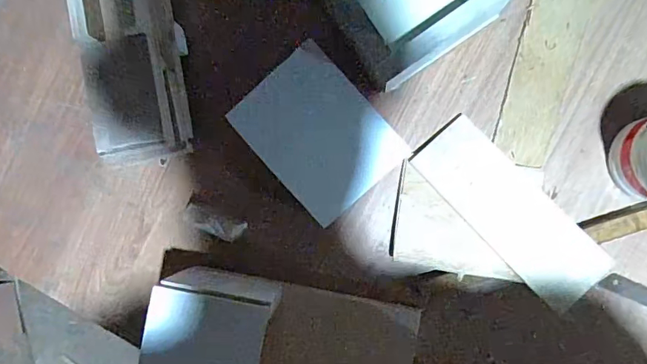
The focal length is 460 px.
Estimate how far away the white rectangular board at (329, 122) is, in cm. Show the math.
Edges: (263, 78), (366, 192)
True size ≈ 15.1 cm
Size in pixels = sqrt((366 - 263)^2 + (192 - 78)^2) = 154 px
Depth = focal length * true size / size in pixels = 460 * 15.1 / 154 = 45.1 cm
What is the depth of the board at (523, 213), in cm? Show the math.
Edges: (432, 135), (588, 290)
True size ≈ 21.0 cm
Size in pixels = sqrt((588 - 432)^2 + (290 - 135)^2) = 220 px
Depth = focal length * true size / size in pixels = 460 * 21.0 / 220 = 43.9 cm
